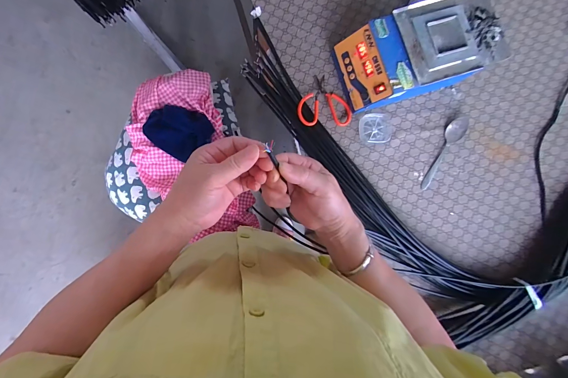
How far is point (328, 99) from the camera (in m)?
0.550
